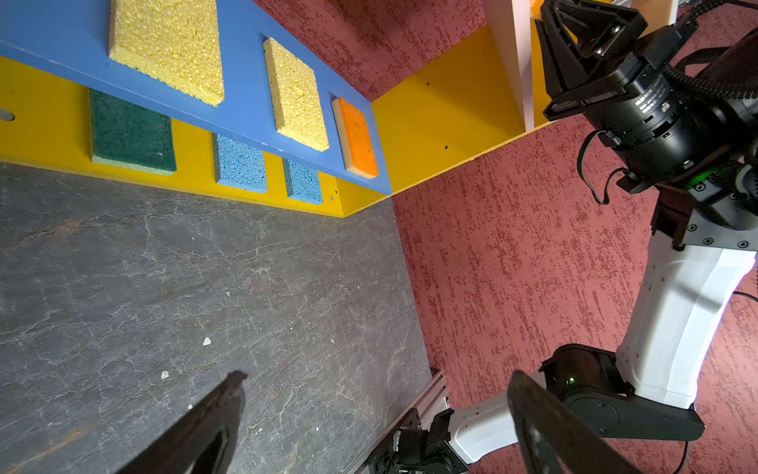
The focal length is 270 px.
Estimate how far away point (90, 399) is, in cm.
23.4
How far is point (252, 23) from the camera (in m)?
0.331
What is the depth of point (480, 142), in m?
0.460
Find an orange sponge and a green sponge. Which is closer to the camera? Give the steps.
Orange sponge: pixel (359, 157), depth ≈ 43.0 cm
Green sponge: pixel (132, 140), depth ≈ 29.0 cm
Compare the depths: 29.0 < 43.0
Closer: green sponge
